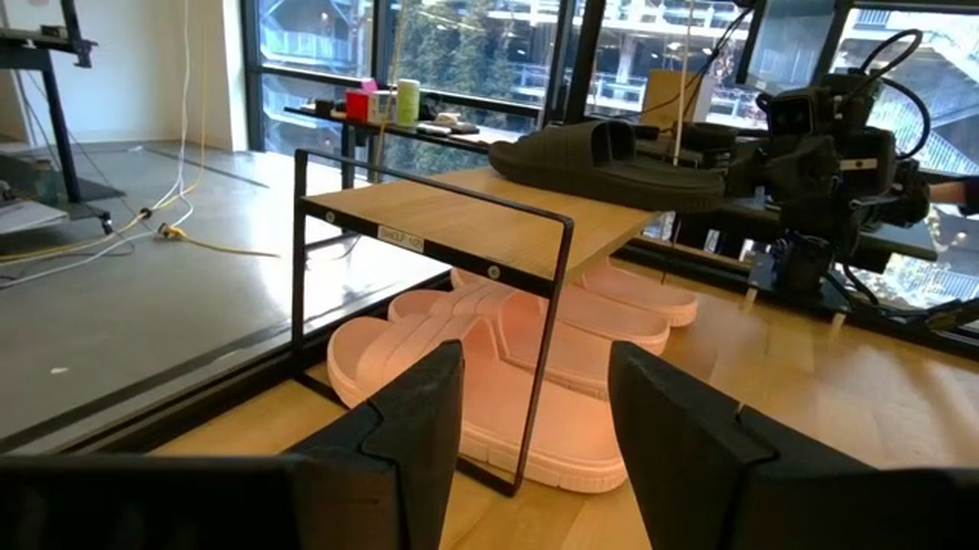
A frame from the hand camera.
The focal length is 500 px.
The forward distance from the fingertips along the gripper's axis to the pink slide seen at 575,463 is 16.3 centimeters.
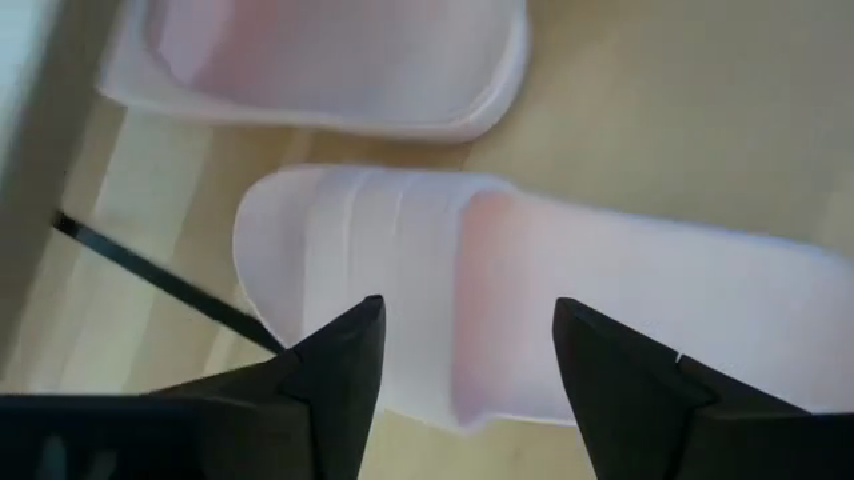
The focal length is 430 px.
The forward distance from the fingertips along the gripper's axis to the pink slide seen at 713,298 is 4.4 centimeters.
